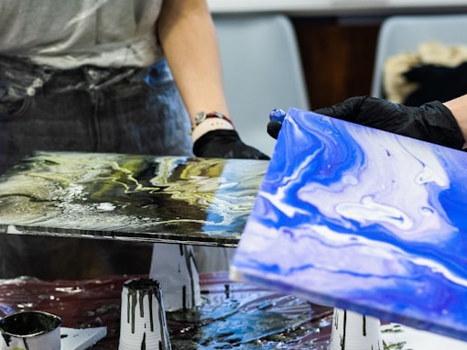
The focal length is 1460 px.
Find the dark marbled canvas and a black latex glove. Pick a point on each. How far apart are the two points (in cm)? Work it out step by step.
Dark marbled canvas: at (117, 198), depth: about 139.0 cm
Black latex glove: at (396, 120), depth: about 140.9 cm
Difference across the image: about 28.0 cm
Depth difference = 140.9 - 139.0 = 1.9 cm
Straight-line distance = sqrt(difference across the image^2 + depth difference^2) = sqrt(28.0^2 + 1.9^2) = 28.1 cm
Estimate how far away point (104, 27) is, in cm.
172.7
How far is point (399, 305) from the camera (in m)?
1.06
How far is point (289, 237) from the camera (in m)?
1.09
